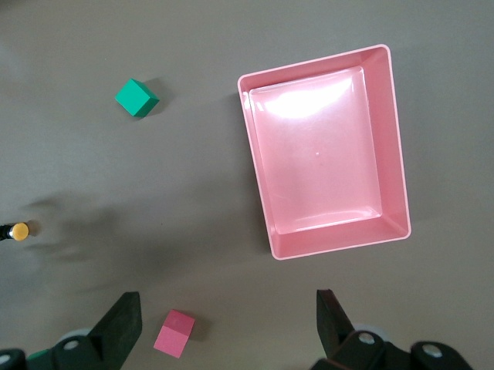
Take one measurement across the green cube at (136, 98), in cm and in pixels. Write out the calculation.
True span ≈ 6.3 cm
Opposite edges: (124, 86), (149, 111)
Apparent span = √((149 − 124)² + (111 − 86)²) = 35 px
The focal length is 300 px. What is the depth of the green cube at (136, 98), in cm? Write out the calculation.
Depth = focal length × true span / apparent span = 300 × 6.3 / 35 = 54.0 cm
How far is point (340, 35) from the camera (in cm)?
54.6
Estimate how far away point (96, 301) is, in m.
0.684
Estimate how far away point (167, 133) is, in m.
0.600
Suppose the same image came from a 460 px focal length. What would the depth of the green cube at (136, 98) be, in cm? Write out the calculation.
Depth = focal length × true span / apparent span = 460 × 6.3 / 35 = 82.8 cm
